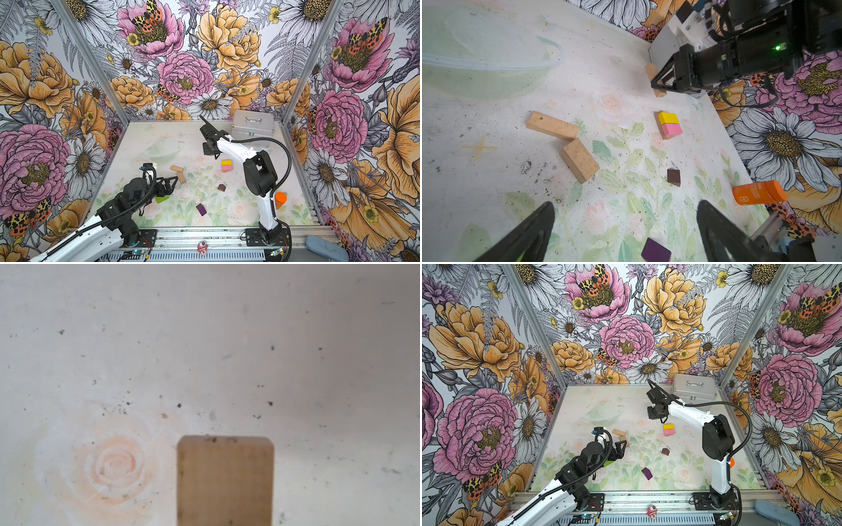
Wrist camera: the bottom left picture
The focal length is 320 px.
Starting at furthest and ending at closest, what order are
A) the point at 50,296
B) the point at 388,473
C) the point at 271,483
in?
the point at 50,296
the point at 388,473
the point at 271,483

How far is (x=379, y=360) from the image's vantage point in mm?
171

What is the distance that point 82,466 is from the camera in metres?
0.184

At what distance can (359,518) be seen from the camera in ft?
0.549

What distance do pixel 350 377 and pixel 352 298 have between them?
40 millimetres

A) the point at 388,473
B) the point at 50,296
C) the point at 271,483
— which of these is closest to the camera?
the point at 271,483

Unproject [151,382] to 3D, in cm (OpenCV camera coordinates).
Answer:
(-3.3, -0.5, 18.2)

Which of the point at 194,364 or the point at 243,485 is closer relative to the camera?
the point at 243,485

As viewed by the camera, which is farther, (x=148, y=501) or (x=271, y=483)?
(x=148, y=501)

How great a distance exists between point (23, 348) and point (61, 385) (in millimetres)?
30

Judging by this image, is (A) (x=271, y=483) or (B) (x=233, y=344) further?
(B) (x=233, y=344)

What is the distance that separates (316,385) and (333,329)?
0.099 ft

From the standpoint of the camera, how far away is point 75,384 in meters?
0.187

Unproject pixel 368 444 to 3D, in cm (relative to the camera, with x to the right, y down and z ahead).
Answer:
(8.7, 2.6, 16.9)

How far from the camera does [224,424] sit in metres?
0.177

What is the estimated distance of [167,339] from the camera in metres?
0.183

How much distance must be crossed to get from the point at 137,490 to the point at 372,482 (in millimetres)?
132

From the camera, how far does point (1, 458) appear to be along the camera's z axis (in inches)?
7.46

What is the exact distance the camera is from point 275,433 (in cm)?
17.4

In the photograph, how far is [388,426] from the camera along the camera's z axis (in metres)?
0.168

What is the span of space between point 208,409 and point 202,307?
0.054m

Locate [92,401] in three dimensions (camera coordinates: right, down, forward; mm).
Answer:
(-67, 4, 185)

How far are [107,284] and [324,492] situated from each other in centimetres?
16.4
